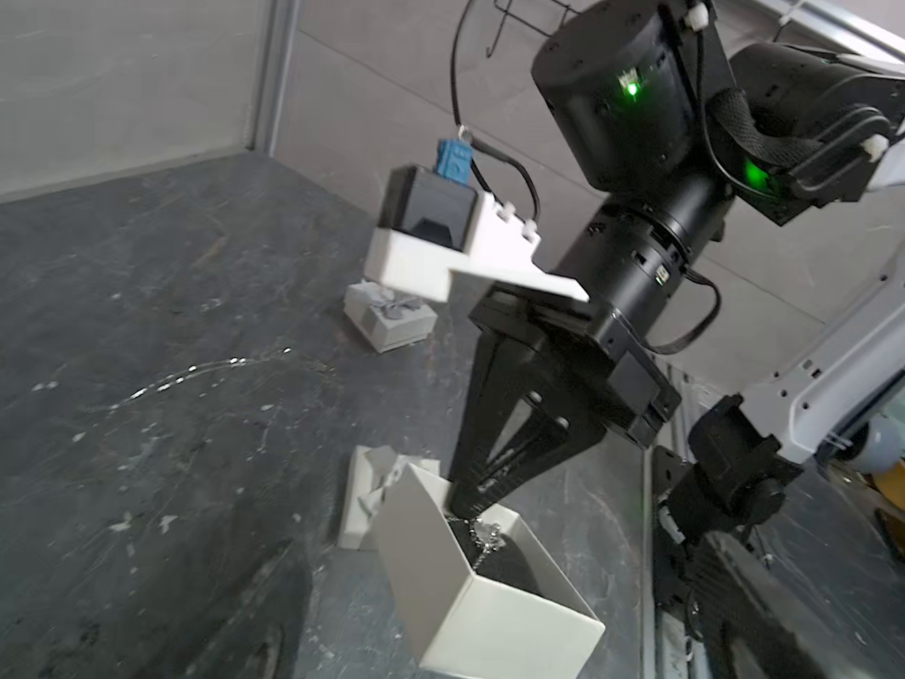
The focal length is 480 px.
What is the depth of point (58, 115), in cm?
51.5
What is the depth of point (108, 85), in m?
0.551
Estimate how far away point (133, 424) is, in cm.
35.6
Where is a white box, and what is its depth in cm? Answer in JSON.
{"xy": [491, 633], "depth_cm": 16.0}
